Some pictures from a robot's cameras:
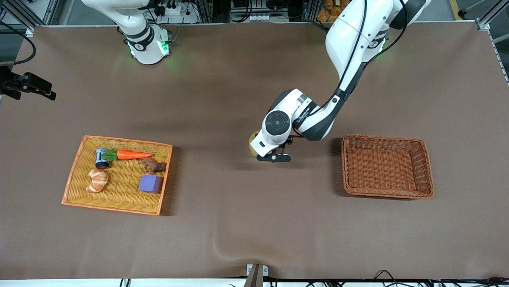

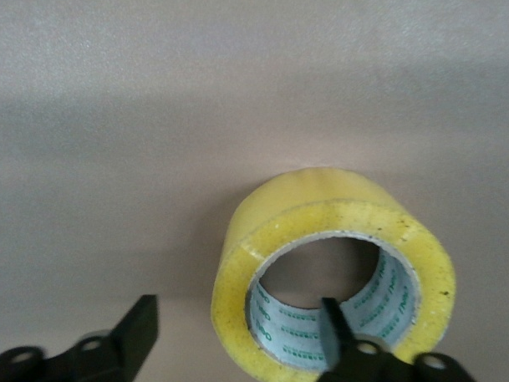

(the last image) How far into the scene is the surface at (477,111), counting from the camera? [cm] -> roughly 15.5 cm
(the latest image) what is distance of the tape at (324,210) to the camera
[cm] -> roughly 12.6 cm
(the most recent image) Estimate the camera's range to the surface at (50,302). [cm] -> roughly 19.2 cm
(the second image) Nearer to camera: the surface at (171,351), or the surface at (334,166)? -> the surface at (334,166)
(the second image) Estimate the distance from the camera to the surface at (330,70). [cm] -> roughly 14.9 cm
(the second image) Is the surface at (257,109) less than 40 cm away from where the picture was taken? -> yep
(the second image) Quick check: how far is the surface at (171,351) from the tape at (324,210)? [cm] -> roughly 14.4 cm
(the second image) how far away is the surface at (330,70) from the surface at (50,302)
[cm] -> roughly 20.2 cm
